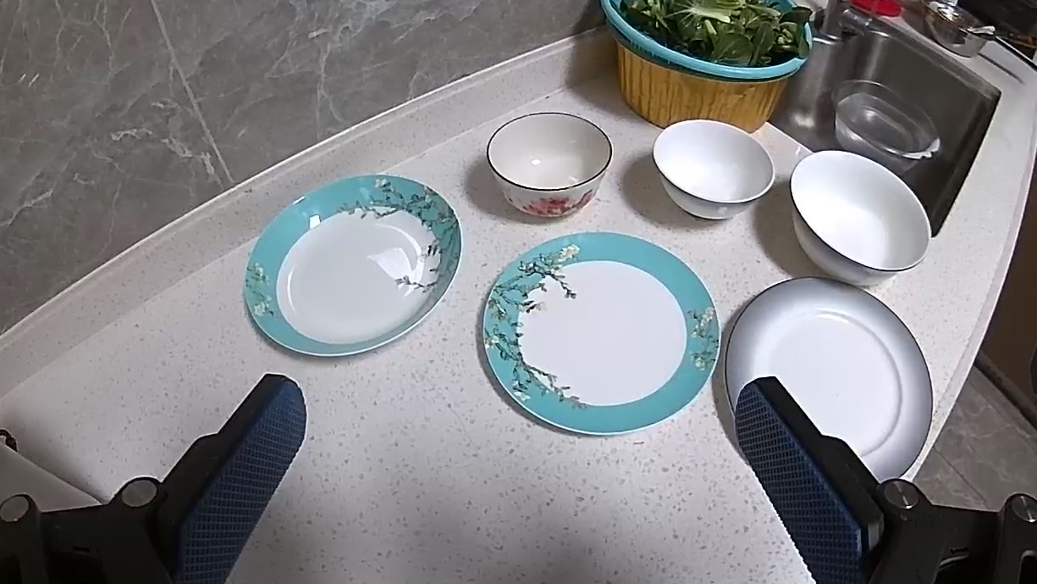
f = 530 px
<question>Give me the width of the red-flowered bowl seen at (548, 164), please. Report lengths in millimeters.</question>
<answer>Roughly 126 mm</answer>
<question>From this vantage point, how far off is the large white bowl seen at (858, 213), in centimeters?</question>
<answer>Roughly 50.4 cm</answer>
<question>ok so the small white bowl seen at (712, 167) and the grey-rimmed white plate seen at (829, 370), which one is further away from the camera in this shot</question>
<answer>The small white bowl</answer>
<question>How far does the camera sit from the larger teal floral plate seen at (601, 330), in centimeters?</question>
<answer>Roughly 44.2 cm</answer>
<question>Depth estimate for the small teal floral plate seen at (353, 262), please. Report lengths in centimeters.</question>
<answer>Roughly 51.1 cm</answer>
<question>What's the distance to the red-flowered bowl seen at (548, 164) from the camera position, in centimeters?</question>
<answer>Roughly 58.2 cm</answer>
